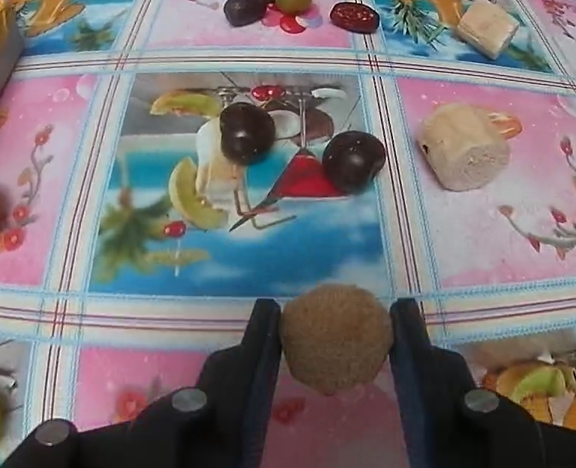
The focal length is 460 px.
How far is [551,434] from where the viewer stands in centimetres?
7.1

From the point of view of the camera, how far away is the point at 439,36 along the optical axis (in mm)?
270

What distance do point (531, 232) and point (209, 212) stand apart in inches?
5.94

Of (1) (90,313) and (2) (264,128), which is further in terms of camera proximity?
(2) (264,128)

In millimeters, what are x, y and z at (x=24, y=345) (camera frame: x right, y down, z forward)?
(-107, 47, 162)

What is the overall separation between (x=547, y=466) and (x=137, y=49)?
0.888 ft

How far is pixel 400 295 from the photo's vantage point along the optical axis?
182mm

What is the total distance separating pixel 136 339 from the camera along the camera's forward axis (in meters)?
0.17

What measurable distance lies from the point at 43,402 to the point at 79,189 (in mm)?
97

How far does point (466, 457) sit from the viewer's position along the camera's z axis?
0.07 metres

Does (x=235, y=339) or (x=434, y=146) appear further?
(x=434, y=146)

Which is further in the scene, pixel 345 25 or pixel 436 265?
pixel 345 25

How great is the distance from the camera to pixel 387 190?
8.16 inches

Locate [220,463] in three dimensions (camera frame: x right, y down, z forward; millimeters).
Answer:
(-12, 39, 72)

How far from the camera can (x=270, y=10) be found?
27.1 cm

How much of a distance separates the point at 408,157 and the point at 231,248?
0.317 feet

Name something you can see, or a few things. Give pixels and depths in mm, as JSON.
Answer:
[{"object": "brown fruit", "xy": [337, 349], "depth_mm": 112}]

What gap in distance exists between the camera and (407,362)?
0.10 meters
